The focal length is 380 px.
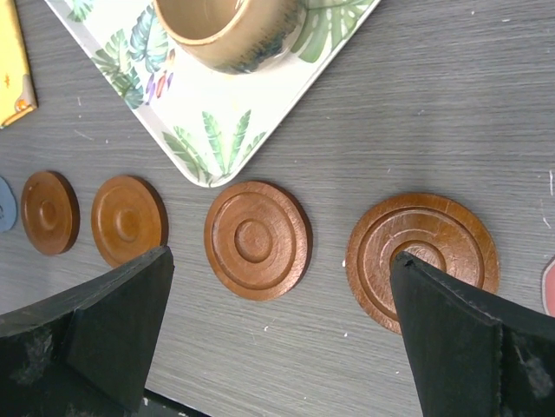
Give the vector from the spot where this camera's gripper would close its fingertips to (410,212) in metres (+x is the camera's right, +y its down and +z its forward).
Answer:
(0.097, -0.017, 0.124)

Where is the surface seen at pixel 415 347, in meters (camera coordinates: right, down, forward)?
(0.045, 0.045, 0.118)

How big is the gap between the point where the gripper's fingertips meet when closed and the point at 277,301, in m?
0.208

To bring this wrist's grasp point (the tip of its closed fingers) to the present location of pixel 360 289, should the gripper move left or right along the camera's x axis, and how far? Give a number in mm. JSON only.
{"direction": "right", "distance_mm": 65}

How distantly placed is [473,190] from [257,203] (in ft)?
0.570

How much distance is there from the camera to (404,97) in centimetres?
27.8

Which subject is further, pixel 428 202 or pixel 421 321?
pixel 428 202

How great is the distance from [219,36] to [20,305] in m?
0.529

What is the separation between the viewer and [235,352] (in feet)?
1.227

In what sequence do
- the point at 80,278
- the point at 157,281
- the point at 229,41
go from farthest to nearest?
1. the point at 80,278
2. the point at 229,41
3. the point at 157,281

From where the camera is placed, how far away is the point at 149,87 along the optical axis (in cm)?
38.9

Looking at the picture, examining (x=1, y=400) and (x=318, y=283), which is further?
(x=318, y=283)

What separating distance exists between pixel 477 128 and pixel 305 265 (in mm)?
168

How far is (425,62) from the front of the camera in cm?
26.9

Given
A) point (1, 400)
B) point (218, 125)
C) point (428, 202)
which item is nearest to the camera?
point (1, 400)

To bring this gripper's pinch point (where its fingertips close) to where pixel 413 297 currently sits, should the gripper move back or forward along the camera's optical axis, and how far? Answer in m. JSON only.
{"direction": "back", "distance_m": 0.028}

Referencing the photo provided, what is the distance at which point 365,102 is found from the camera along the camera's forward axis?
29.2cm

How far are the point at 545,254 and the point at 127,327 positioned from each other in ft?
0.854

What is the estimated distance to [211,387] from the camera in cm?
39.3

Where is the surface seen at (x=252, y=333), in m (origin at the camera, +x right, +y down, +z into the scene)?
(-0.024, 0.121, 0.362)

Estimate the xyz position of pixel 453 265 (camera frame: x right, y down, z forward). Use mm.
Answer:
(126, 41, 264)

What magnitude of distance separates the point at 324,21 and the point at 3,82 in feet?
1.496

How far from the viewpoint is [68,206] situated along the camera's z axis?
1.518 ft

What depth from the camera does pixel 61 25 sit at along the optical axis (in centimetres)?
45.5

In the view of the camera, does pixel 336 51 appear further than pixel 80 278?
No

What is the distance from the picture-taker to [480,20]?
9.85 inches
